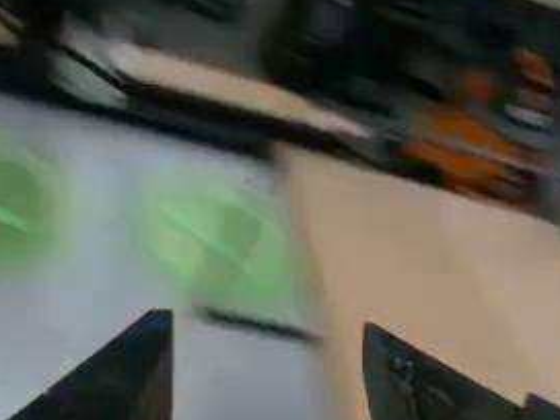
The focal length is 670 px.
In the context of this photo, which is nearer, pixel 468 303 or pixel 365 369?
pixel 365 369

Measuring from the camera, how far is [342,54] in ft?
9.428

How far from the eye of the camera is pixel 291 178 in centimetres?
37.0

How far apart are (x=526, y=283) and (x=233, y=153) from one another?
1.139ft

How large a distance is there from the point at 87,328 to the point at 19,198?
5.07 inches

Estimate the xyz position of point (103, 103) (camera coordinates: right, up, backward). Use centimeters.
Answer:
(-16.5, 9.9, -61.0)

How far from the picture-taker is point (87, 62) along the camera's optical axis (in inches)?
23.78

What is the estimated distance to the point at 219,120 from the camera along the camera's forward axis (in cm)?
66.9

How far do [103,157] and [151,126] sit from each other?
7.9 cm

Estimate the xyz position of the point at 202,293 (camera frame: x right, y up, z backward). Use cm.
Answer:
(-5.7, -6.1, -48.4)

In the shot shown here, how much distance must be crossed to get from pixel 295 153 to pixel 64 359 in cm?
18.5

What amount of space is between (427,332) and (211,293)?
0.218m

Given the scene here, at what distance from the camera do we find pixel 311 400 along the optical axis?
44.5cm

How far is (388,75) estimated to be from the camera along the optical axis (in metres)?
3.051

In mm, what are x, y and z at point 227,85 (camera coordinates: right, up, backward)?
(-61, 140, -752)

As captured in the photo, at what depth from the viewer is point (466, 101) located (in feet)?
7.776

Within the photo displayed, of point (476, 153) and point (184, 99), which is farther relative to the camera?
point (476, 153)

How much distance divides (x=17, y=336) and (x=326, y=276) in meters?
0.202

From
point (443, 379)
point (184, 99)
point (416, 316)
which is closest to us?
point (443, 379)

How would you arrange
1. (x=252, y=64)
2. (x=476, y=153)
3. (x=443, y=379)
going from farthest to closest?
(x=252, y=64) > (x=476, y=153) > (x=443, y=379)

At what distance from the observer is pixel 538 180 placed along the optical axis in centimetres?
233.2

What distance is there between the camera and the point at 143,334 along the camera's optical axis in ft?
0.306

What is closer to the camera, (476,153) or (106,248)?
(106,248)
